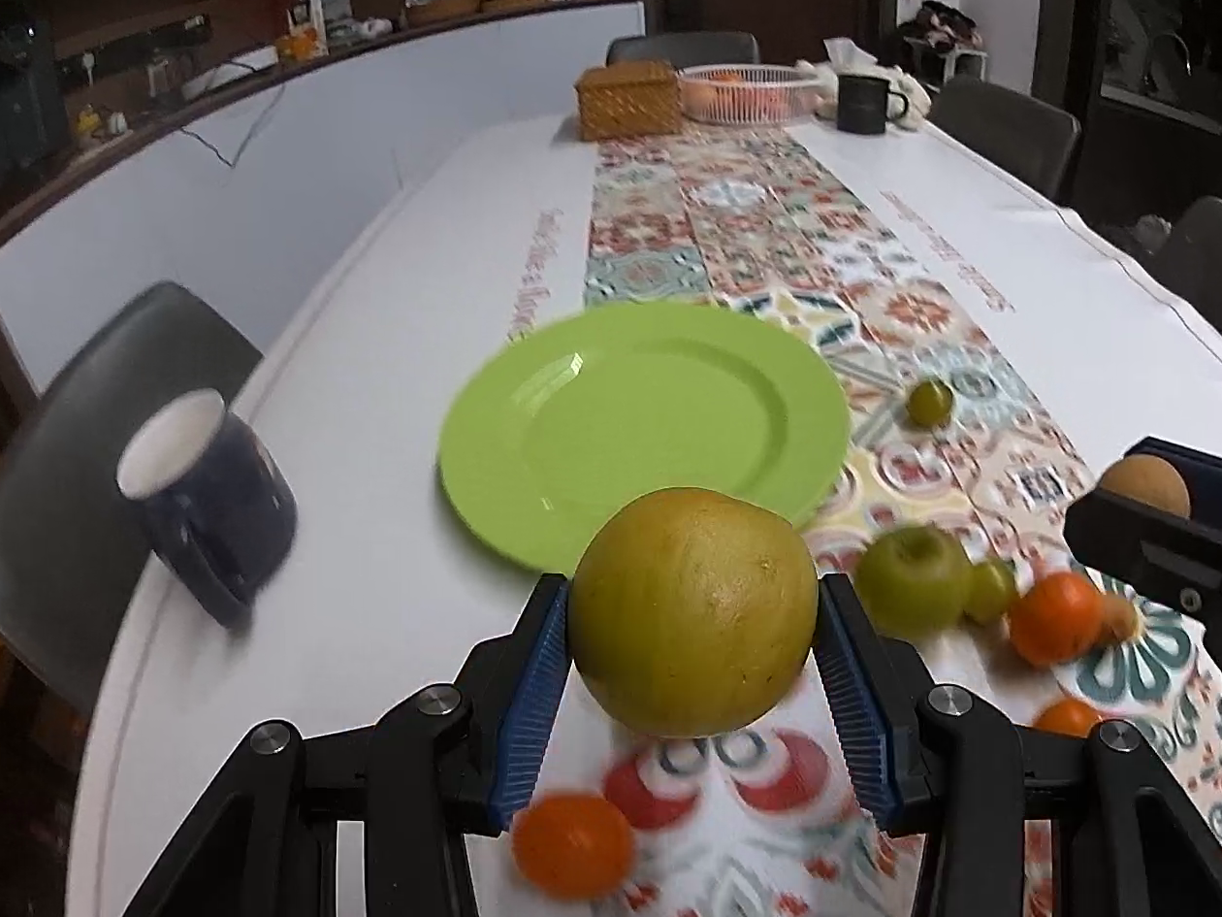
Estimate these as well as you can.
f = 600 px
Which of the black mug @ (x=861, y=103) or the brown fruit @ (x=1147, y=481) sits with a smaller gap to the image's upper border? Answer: The black mug.
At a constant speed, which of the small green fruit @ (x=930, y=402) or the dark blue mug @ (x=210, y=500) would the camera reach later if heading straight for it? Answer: The small green fruit.
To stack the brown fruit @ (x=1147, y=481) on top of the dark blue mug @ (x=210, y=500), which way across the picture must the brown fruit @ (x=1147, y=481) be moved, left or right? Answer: Left.
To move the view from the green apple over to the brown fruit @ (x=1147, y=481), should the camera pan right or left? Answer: Right.
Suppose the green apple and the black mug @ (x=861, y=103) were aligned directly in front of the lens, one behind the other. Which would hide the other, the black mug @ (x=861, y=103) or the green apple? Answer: The green apple.
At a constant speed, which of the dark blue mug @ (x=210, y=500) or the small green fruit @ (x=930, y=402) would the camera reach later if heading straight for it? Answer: The small green fruit.
